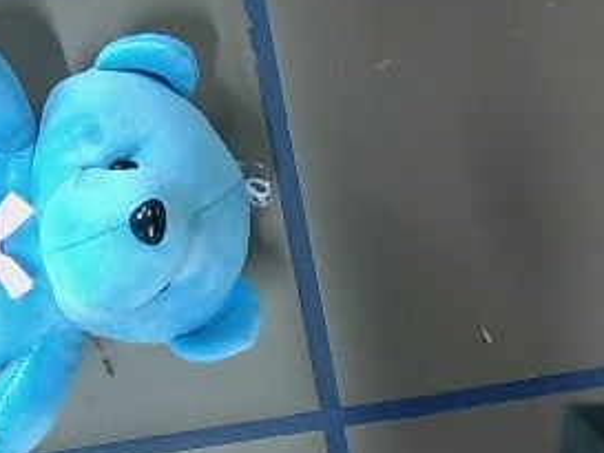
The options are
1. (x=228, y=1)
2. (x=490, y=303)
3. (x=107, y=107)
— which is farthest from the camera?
(x=490, y=303)

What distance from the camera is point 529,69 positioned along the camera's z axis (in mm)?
456

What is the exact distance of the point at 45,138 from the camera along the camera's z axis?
0.403 meters

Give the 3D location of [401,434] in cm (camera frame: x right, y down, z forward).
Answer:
(4.5, 9.5, 48.6)

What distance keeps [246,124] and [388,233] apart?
0.080 meters

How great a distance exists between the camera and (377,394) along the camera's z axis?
0.481 metres

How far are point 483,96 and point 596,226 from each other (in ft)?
0.250

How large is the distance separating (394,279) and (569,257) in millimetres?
76

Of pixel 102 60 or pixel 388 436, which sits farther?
pixel 388 436

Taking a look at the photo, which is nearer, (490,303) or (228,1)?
(228,1)

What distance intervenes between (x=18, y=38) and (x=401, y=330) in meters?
0.217

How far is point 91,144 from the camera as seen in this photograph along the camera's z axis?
392 mm

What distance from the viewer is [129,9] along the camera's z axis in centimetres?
44.3

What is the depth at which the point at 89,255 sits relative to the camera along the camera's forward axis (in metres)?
0.380

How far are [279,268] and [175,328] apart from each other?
0.072 meters

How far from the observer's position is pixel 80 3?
0.442 metres

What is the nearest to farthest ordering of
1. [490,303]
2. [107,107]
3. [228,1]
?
[107,107]
[228,1]
[490,303]

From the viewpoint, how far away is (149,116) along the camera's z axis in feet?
1.314

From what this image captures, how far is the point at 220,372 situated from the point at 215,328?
0.048 meters

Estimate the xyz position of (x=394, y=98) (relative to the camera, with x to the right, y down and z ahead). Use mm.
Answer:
(40, -56, 456)

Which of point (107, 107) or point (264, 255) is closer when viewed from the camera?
point (107, 107)

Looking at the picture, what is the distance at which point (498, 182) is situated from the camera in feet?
1.526

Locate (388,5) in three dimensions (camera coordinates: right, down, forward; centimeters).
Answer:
(3.7, -9.6, 44.8)
